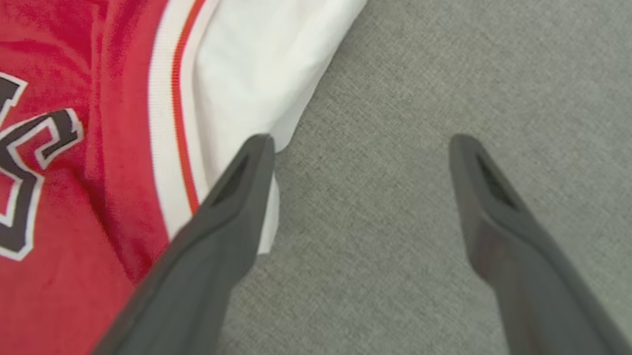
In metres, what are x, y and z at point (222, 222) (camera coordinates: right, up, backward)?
(-0.017, -0.008, -0.083)

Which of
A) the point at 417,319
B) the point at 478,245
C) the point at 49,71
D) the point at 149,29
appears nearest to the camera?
the point at 478,245

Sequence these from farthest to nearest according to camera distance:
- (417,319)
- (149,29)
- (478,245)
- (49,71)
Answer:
(417,319) > (49,71) > (149,29) > (478,245)

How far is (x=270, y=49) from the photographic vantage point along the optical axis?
0.165 metres

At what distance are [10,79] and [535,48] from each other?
23.2 centimetres

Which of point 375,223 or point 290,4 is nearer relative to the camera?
point 290,4

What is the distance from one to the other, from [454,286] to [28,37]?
0.692ft

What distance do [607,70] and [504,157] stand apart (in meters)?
0.074

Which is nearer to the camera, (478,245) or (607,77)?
(478,245)

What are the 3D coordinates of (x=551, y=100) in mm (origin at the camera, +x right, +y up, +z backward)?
(115, 37, -203)

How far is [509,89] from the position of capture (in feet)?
0.657

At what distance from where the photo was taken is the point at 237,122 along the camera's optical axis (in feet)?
0.540

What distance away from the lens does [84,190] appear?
177 mm

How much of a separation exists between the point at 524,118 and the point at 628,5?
0.296 feet

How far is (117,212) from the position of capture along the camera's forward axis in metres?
0.175

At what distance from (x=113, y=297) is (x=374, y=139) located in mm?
115

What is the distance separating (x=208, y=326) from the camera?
0.244 feet

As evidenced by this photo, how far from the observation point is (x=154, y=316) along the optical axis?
6.8cm

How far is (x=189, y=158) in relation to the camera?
0.167 metres

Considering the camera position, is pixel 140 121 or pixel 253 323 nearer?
pixel 140 121

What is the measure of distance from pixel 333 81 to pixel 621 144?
149 millimetres

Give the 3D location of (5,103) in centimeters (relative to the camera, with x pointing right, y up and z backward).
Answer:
(-12.3, 3.0, -18.1)

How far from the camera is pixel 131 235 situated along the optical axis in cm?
17.6
